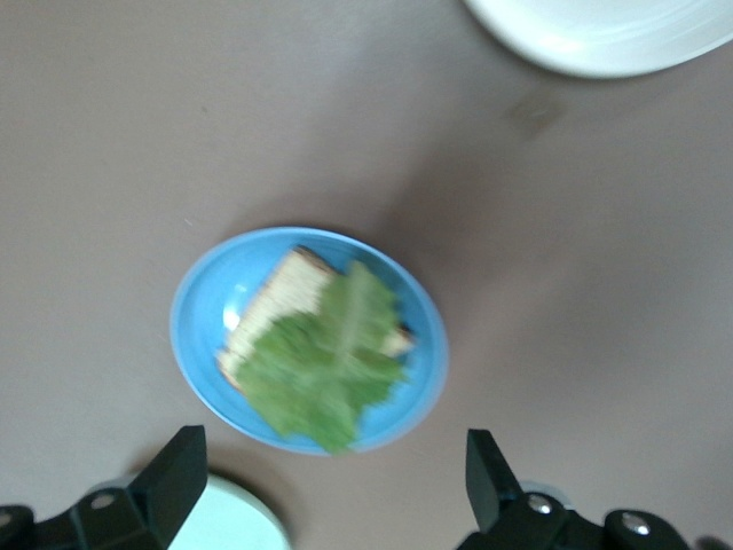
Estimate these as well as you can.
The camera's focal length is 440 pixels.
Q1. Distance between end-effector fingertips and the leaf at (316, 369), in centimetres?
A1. About 16.1 centimetres.

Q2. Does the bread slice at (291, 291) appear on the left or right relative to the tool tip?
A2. The bread slice at (291, 291)? left.

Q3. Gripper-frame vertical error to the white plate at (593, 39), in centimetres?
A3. You'd move 17.5 centimetres up.

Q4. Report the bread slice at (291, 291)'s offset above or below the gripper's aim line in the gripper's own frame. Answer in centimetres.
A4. It's 3.2 centimetres up.

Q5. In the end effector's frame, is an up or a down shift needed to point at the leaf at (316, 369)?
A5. Move down.

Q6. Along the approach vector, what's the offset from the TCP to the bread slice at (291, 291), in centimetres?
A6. The bread slice at (291, 291): 15.1 centimetres.

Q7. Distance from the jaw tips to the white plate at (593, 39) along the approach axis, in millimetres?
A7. I'd say 85 millimetres.

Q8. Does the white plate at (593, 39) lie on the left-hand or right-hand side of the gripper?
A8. Right!

